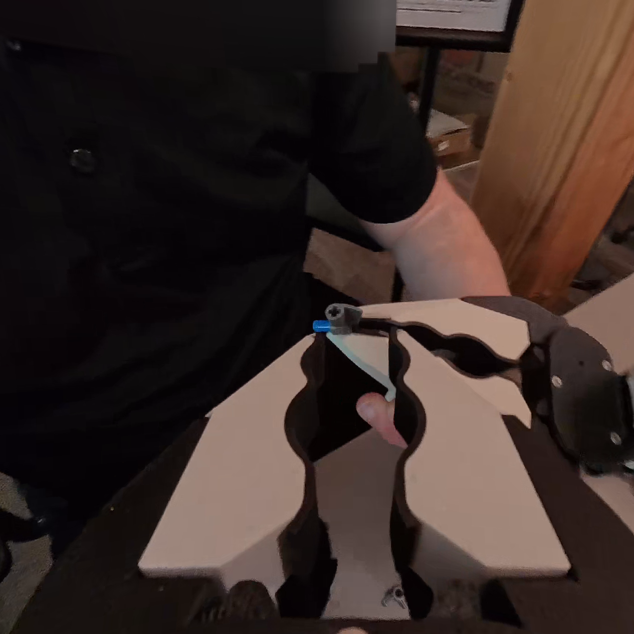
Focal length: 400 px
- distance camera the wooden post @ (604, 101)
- About 493 millimeters from the camera.
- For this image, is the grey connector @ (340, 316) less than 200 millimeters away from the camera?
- Yes
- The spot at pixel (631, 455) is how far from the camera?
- 187 millimeters.
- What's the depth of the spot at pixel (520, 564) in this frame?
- 55 millimeters from the camera.
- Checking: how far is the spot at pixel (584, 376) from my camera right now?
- The spot at pixel (584, 376) sits about 190 millimeters away.
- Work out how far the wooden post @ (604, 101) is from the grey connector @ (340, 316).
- Straight line: 536 millimeters.
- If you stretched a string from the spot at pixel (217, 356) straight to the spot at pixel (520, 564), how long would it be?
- About 294 millimeters, straight-line.
